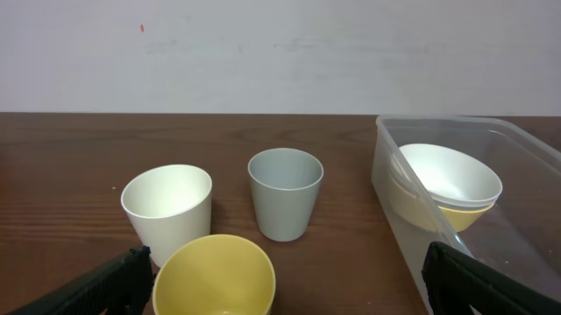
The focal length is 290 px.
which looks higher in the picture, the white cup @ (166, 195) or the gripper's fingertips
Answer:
The white cup @ (166, 195)
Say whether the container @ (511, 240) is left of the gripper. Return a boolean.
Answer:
False
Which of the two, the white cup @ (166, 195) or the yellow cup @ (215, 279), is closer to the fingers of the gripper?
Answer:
The yellow cup
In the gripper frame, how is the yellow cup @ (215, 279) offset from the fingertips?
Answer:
Left 5.3 centimetres, then down 11.5 centimetres, then forward 9.0 centimetres
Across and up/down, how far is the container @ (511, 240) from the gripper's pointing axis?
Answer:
Right 26.7 centimetres, then down 15.8 centimetres
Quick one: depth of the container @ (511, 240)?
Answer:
32.8 centimetres
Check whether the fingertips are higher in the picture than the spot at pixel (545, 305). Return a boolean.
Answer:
True
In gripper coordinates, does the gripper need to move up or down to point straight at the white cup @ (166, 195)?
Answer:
Down
